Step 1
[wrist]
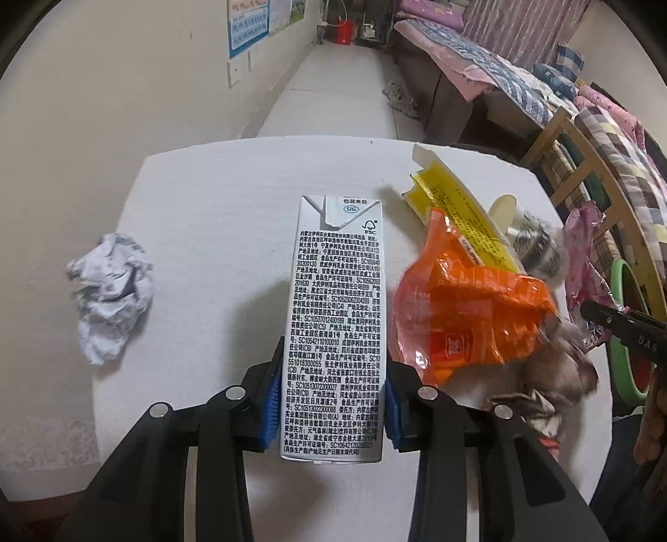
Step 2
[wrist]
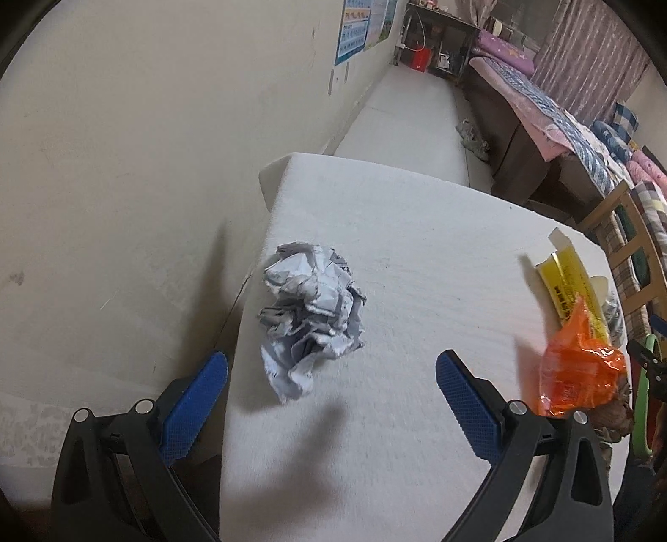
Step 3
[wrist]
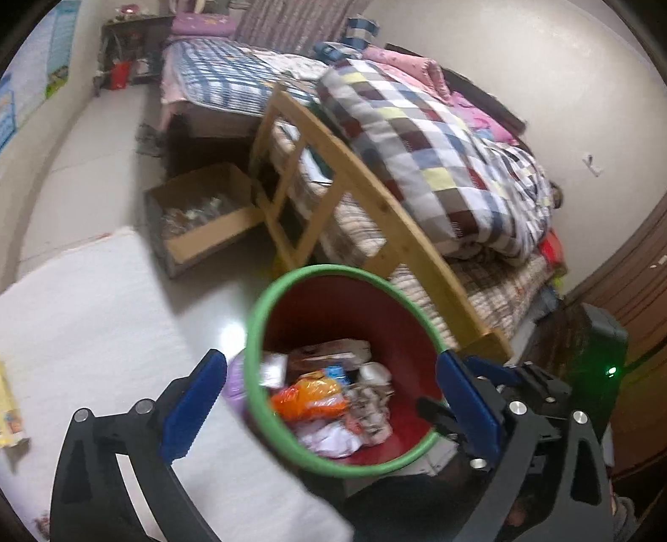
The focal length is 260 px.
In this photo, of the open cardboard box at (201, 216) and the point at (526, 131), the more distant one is the point at (526, 131).
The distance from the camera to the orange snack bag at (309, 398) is 27.2 cm.
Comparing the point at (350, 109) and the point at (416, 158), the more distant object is the point at (350, 109).
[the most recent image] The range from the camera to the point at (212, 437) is 17.7 cm.
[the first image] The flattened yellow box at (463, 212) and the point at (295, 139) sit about 17.7 cm from each other.
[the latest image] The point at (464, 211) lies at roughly 42.6 cm from the camera.
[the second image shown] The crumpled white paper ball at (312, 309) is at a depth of 10.8 cm.
